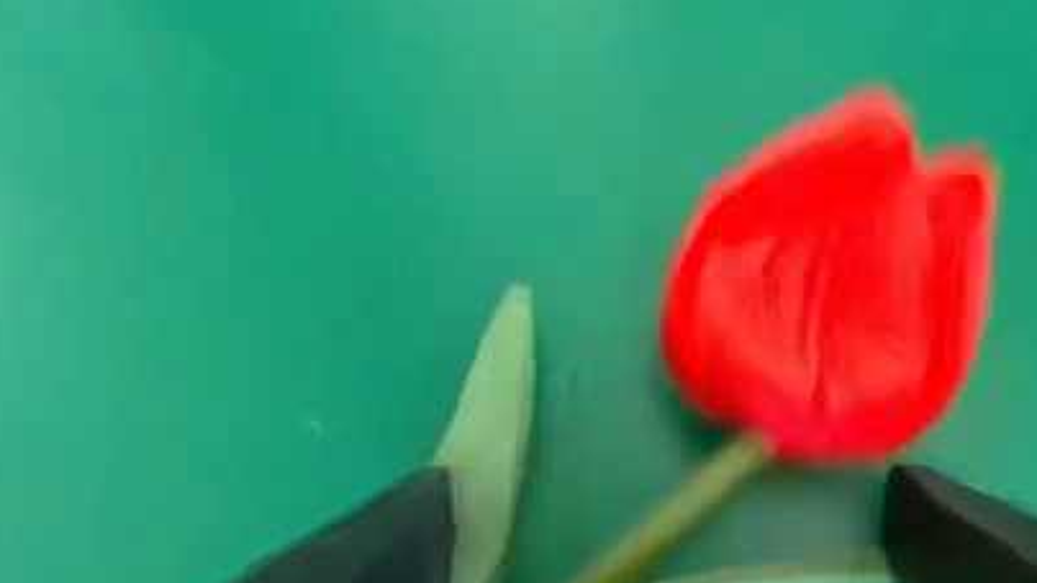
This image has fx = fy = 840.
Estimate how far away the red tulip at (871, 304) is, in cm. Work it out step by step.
Real span ≈ 4.1 cm
Edge pixels: (707, 196), (966, 368)
Span in pixels = √((966 − 707)² + (368 − 196)²) = 311 px
Depth = focal length × real span / span in pixels = 840 × 4.1 / 311 = 11.1 cm
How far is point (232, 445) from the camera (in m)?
0.12
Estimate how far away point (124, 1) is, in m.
0.15
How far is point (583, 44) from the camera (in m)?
0.14
